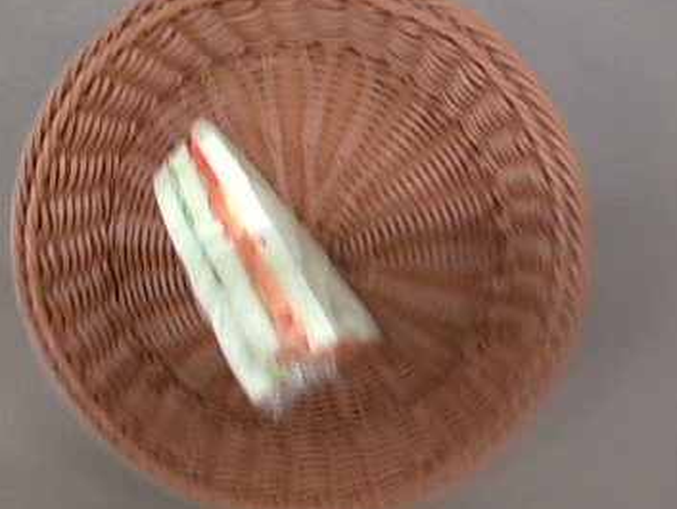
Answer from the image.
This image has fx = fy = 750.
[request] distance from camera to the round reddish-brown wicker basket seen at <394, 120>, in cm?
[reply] About 39.8 centimeters from the camera.
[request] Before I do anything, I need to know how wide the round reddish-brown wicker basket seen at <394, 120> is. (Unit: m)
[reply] Looks like 0.287 meters.
